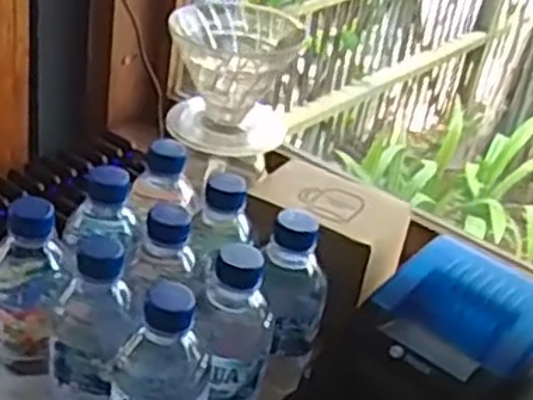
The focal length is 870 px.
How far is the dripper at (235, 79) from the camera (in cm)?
74.0
